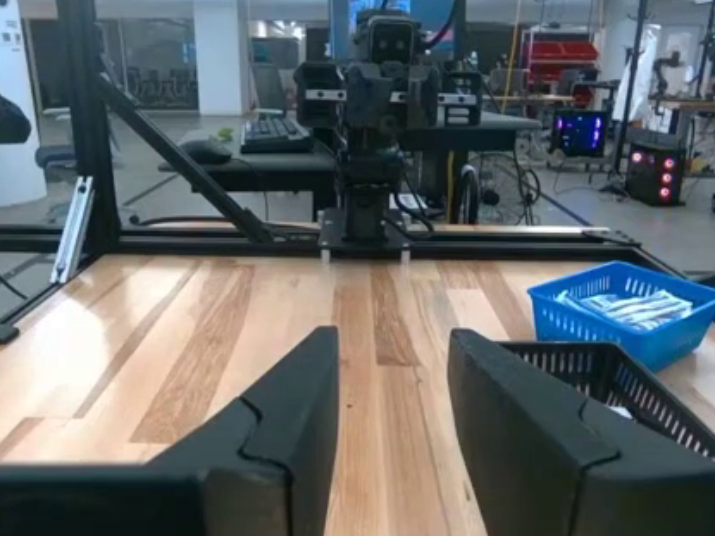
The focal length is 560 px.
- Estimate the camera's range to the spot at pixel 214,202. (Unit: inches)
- 30 inches
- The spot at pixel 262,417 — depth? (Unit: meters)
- 0.07 meters
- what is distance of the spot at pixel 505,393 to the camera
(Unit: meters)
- 0.08 meters
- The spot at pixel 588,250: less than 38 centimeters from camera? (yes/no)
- no
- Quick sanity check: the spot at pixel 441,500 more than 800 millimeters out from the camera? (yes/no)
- no
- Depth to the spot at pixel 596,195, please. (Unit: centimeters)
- 433 centimeters
